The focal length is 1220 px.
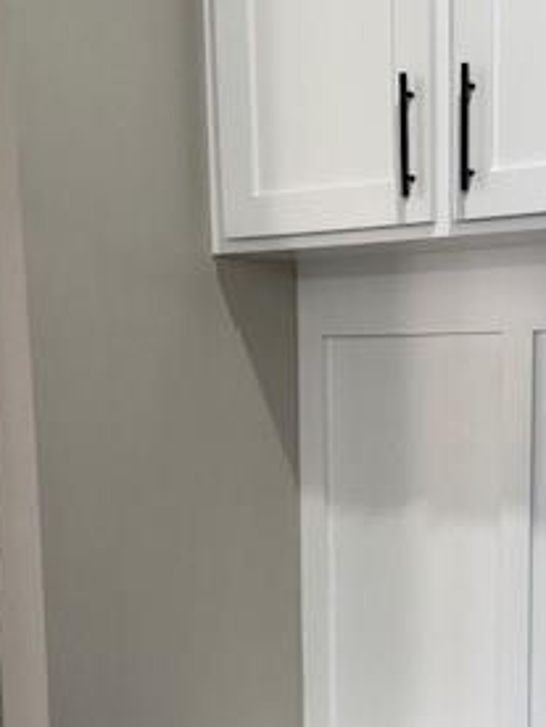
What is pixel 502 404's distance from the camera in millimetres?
2238

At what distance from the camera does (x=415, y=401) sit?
2367mm

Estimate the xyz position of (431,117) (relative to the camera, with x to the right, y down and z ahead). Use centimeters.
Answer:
(25, -39, 199)

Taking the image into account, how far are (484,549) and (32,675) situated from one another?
871 millimetres

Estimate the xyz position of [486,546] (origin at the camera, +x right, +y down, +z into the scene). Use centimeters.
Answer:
(41, 35, 228)

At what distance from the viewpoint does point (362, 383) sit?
7.99 feet

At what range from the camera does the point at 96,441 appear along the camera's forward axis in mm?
2056

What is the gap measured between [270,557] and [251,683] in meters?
0.26

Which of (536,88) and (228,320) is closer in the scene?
(536,88)

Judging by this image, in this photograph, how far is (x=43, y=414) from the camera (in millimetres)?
1957

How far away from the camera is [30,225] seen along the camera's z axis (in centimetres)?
195

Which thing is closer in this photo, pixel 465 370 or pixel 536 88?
pixel 536 88

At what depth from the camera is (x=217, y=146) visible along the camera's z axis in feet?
7.49

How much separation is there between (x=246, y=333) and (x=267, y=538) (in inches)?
16.3

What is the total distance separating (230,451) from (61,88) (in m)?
0.73

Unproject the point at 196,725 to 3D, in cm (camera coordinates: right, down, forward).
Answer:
(-15, 69, 226)

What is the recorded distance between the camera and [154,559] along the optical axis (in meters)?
2.17

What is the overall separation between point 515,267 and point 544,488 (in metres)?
0.40

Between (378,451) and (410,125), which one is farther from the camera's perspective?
(378,451)

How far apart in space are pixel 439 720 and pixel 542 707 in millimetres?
236

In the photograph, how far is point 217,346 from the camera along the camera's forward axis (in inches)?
91.1
